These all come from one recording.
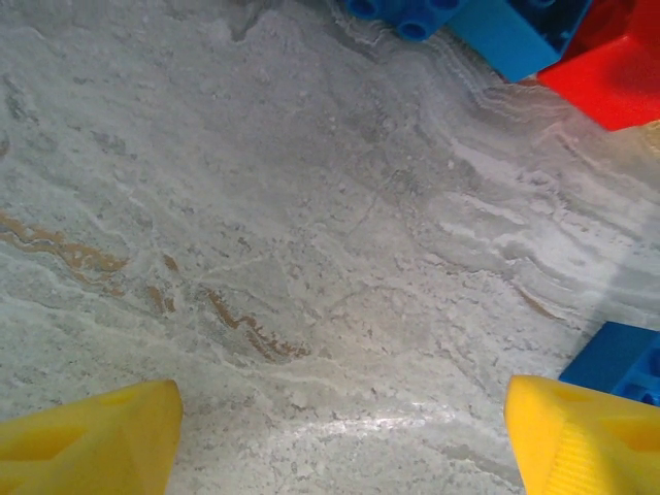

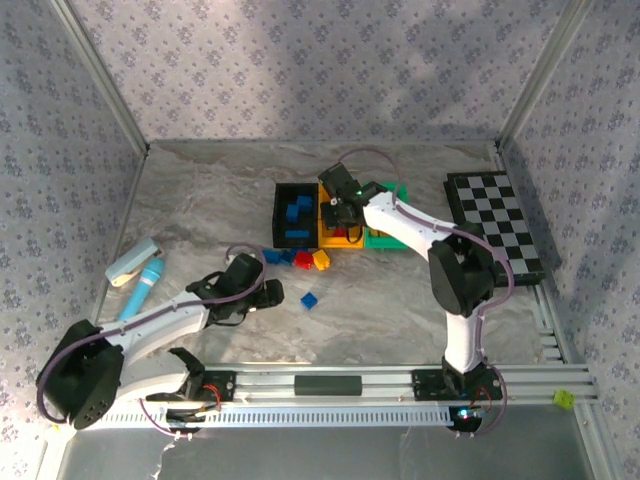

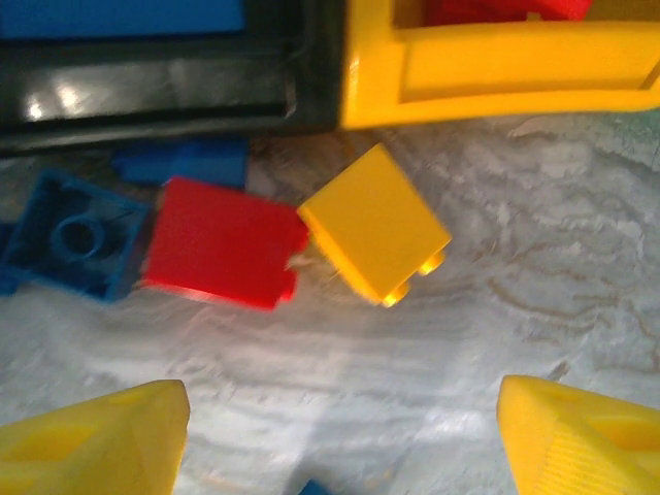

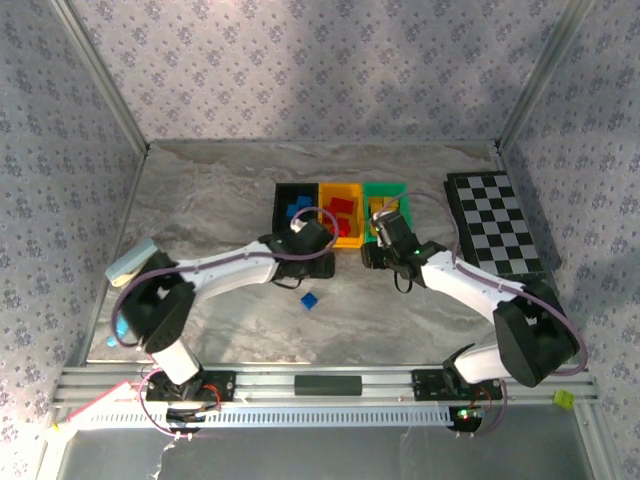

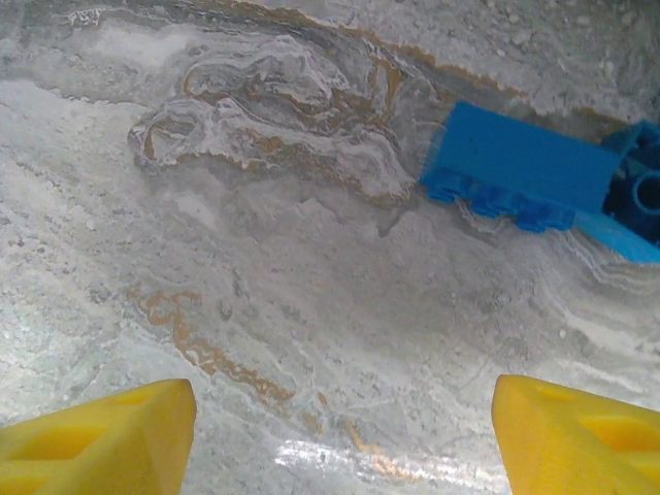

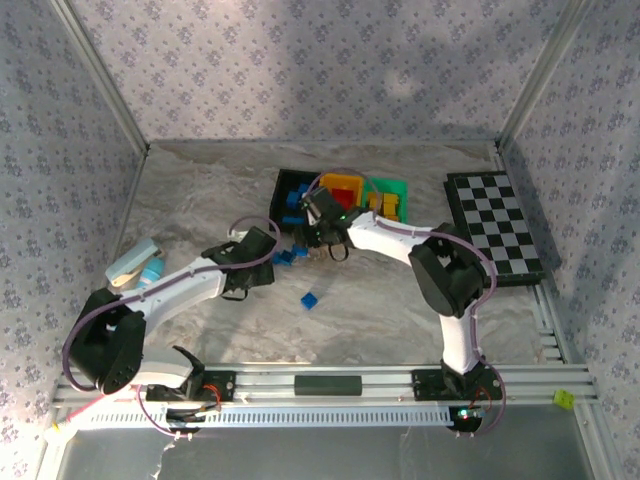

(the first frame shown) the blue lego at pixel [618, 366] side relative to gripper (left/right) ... right
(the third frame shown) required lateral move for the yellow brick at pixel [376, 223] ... right
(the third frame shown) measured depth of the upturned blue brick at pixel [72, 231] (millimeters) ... 123
